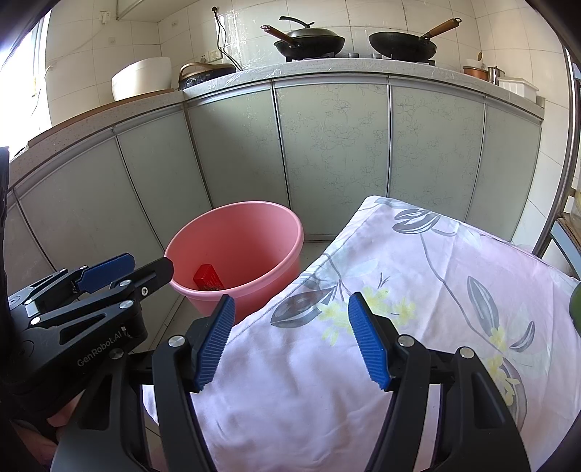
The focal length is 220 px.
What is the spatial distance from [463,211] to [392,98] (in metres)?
0.564

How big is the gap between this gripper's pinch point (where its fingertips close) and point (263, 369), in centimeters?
9.9

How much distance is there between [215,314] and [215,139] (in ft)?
2.871

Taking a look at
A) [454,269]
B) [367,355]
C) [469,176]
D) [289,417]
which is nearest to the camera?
[367,355]

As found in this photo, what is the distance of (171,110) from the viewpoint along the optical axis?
0.656 metres

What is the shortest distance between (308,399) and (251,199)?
0.878 metres

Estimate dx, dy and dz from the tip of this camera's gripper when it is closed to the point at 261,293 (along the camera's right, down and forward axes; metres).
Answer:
(-0.037, 0.028, 0.134)

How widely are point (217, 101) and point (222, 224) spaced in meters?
0.585

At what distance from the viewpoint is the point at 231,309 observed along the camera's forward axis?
113mm

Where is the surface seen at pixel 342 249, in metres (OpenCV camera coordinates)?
(0.067, 0.013, 0.285)

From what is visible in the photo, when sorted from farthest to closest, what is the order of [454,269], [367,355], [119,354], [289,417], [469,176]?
[469,176] → [454,269] → [289,417] → [367,355] → [119,354]

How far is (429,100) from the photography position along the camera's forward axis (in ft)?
1.764

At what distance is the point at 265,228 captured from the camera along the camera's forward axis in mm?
424

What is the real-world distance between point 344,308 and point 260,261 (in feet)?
0.908

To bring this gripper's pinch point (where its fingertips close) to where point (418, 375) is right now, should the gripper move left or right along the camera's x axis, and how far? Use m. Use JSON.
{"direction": "right", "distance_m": 0.040}

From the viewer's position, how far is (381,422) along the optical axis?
0.415 feet

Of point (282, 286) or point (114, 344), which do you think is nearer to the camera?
point (114, 344)

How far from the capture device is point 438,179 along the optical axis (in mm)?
705

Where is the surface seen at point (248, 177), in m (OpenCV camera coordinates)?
(-0.176, -0.257, 0.887)

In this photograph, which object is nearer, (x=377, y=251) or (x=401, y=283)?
(x=401, y=283)

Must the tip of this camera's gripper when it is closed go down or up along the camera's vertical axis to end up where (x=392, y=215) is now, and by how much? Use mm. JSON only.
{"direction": "up", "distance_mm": 75}

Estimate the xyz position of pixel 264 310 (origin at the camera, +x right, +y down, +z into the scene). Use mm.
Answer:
(-27, 74, 223)

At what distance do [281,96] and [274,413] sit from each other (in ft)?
2.690

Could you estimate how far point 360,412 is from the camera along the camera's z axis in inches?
5.41

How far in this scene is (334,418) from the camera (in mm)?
137

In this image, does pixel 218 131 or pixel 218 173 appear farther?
pixel 218 173

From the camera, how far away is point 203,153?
85.0cm
